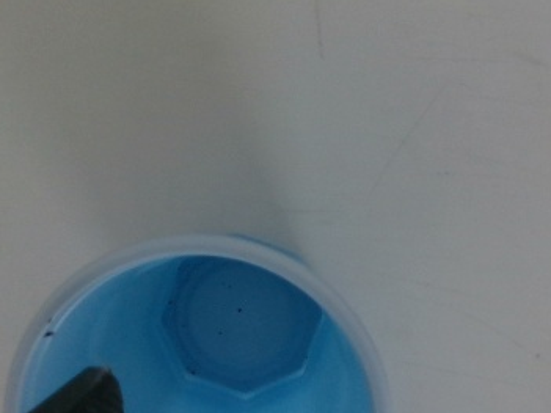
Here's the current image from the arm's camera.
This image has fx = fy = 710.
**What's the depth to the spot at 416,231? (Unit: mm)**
~205 mm.

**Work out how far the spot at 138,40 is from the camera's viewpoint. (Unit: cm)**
~20.1 cm.

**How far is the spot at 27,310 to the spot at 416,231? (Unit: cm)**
~11.6 cm.

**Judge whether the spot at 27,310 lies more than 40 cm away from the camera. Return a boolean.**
False

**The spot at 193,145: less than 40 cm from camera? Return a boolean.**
True

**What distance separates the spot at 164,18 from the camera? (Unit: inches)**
~7.9 in.

